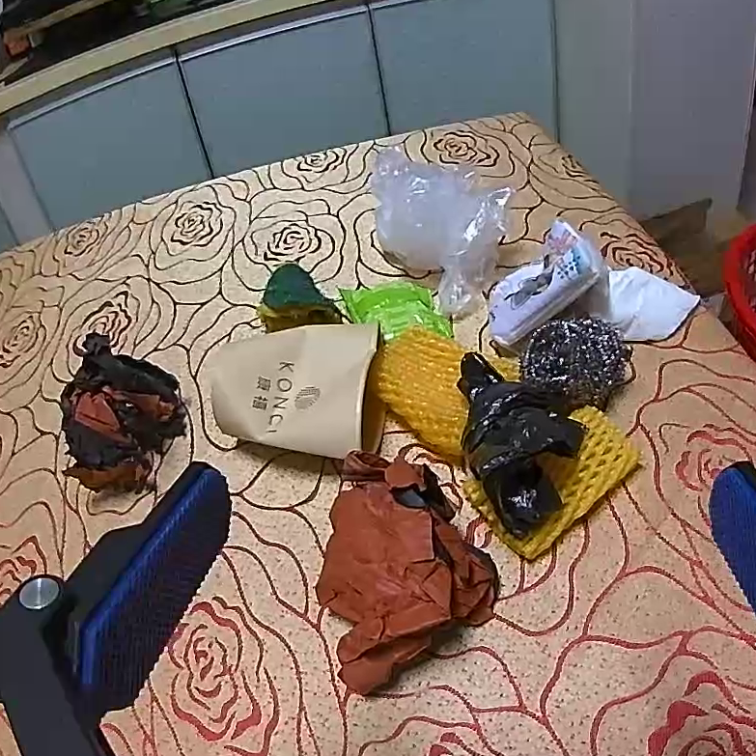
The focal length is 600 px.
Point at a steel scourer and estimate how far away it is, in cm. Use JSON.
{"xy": [575, 352], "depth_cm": 29.0}
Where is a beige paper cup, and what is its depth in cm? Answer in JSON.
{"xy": [294, 389], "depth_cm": 29.6}
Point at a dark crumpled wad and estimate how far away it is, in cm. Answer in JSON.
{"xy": [120, 413], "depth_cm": 28.7}
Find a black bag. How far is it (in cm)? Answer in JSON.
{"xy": [516, 437], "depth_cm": 24.1}
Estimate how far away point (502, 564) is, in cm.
24.8
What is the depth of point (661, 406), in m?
0.307
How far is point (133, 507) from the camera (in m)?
0.281
